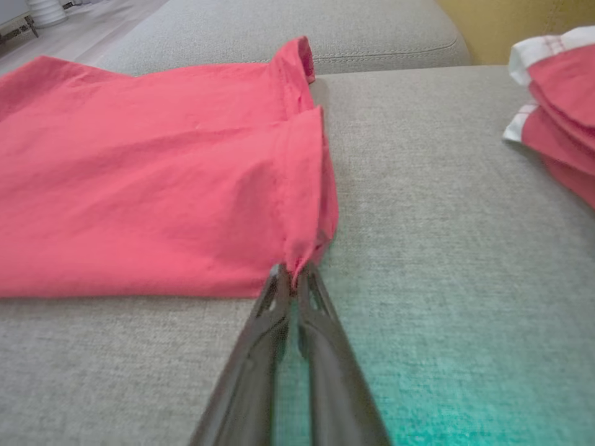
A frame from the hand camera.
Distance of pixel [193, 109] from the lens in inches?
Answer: roughly 7.5 in
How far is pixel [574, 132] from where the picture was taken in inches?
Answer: roughly 4.4 in
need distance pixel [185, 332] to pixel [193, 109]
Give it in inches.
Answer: roughly 5.7 in
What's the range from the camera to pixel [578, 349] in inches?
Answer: roughly 3.3 in
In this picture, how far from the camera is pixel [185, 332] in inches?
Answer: roughly 3.7 in
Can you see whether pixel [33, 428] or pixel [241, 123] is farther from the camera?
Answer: pixel [241, 123]
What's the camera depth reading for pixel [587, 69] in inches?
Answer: roughly 4.8 in
